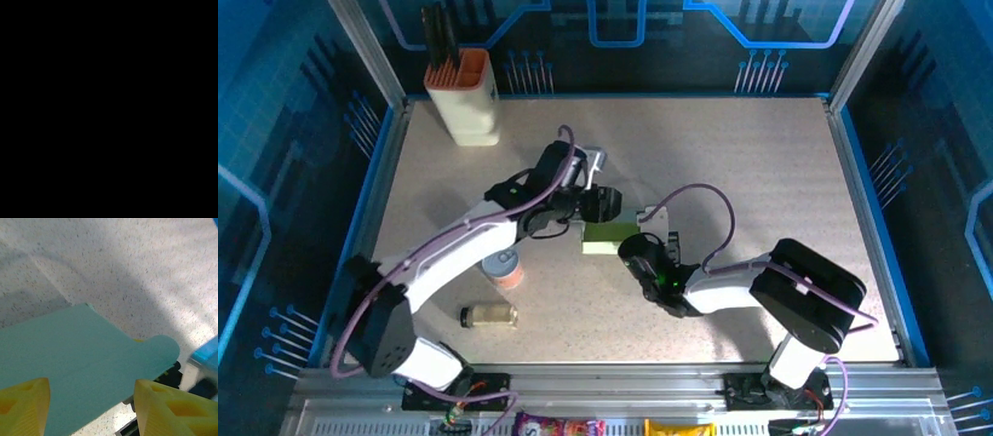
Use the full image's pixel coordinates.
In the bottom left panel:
how much distance between gripper fingers and the paper box at 65,359
A rough figure will do.
It's 9 cm.
